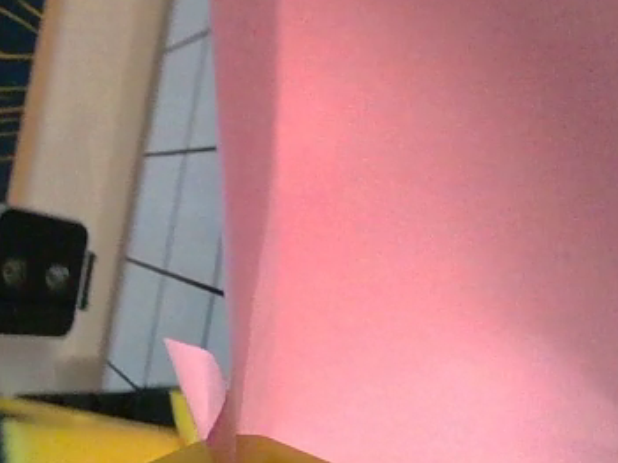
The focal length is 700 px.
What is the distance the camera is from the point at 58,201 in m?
0.679

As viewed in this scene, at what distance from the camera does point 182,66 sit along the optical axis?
1.973 feet

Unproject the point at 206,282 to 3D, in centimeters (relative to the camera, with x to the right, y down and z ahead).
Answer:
(-7.2, 3.6, 48.4)

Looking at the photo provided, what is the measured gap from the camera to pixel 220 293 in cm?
46.3

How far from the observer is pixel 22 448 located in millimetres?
137

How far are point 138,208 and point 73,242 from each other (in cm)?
41.8

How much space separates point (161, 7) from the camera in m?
0.693

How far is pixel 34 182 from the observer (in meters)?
0.666

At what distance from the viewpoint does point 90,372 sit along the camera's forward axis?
0.684m

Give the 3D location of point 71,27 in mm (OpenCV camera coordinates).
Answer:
(-239, -207, 674)

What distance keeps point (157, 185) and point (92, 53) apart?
0.605 ft

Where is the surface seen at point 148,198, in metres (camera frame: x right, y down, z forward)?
(-0.147, -0.031, 0.624)

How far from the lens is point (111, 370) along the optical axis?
2.074 feet

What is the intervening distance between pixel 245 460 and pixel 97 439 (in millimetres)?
71

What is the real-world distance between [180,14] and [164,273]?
0.804 ft

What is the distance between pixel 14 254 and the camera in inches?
8.38
